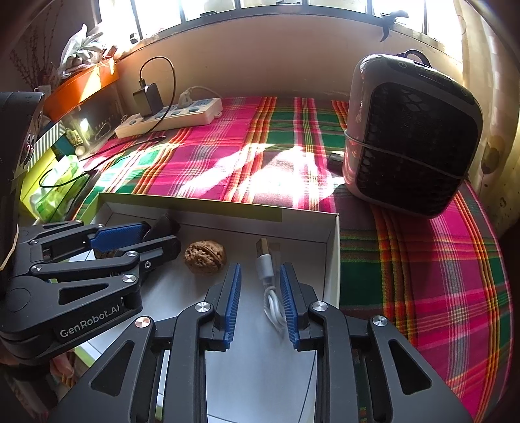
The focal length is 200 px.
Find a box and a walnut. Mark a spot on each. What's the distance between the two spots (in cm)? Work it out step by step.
Box: at (262, 381), depth: about 9.3 cm
Walnut: at (203, 256), depth: about 12.6 cm
Difference in the image plane: about 8.5 cm
Depth difference = 12.6 - 9.3 = 3.3 cm
Distance = sqrt(difference in the image plane^2 + depth difference^2) = sqrt(8.5^2 + 3.3^2) = 9.1 cm
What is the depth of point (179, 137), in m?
0.293
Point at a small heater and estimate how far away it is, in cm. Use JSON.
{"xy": [414, 129], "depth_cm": 9.6}
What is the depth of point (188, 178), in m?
0.215
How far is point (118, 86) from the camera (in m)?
0.378
